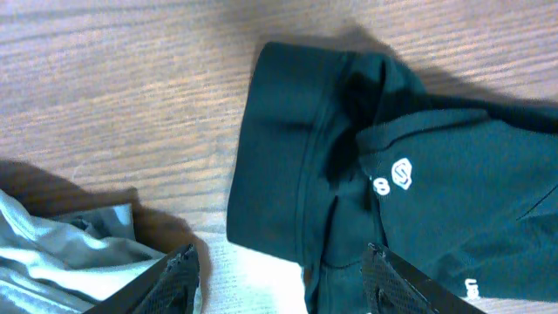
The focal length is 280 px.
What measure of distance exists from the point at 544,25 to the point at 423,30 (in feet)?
0.323

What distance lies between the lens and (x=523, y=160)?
0.580 ft

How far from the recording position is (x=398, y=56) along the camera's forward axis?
23.6 centimetres

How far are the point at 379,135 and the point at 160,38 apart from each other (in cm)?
19.5

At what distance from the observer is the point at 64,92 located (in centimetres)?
24.4

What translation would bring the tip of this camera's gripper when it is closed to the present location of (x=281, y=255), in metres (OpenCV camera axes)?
(0.001, 0.047, 0.139)

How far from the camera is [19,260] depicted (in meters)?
0.198

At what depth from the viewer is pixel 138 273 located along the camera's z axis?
20.5 cm

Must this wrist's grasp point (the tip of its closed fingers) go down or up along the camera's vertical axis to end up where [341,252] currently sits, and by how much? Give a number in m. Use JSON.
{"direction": "down", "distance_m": 0.043}

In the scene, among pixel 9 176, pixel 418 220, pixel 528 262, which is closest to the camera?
pixel 418 220

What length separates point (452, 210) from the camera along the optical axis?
190 mm

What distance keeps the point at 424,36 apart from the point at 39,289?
0.346 meters

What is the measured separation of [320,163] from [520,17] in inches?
8.07

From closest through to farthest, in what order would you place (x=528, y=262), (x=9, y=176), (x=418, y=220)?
(x=418, y=220) → (x=528, y=262) → (x=9, y=176)

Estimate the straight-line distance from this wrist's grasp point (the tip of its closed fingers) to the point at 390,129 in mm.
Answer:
128

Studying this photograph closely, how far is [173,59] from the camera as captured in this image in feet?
0.786

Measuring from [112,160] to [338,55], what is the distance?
212 millimetres

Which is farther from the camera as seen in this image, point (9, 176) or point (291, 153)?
point (9, 176)

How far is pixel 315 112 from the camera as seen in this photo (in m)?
0.229

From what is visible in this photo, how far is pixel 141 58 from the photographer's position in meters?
0.240

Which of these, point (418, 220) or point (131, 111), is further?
point (131, 111)

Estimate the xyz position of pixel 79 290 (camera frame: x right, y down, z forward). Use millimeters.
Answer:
(-143, 94, 199)

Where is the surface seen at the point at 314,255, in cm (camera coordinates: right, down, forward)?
(2.7, 8.0, 23.0)

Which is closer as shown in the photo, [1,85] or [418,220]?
[418,220]

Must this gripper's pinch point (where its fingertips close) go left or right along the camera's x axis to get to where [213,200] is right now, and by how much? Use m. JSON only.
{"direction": "left", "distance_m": 0.059}

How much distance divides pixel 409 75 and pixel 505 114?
0.094 meters

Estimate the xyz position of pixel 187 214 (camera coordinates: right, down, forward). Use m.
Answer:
(-0.083, 0.050, 0.251)
